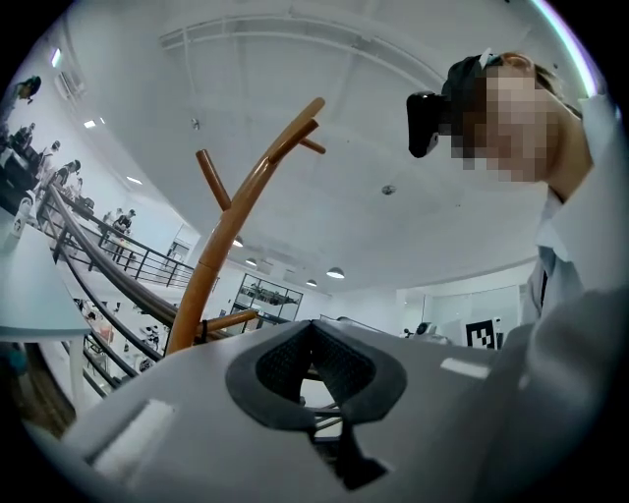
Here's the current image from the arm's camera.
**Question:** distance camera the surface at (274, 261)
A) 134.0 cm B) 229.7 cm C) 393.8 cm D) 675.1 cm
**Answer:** D) 675.1 cm

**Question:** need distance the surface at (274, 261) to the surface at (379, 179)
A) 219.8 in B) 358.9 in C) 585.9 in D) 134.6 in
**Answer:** A) 219.8 in

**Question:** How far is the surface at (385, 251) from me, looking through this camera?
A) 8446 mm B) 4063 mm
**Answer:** B) 4063 mm

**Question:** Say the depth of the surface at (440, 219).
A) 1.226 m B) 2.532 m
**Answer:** B) 2.532 m

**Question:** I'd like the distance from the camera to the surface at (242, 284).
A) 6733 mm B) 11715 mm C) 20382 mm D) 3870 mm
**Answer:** A) 6733 mm

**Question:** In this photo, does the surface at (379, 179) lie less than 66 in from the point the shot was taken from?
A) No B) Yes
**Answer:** A) No

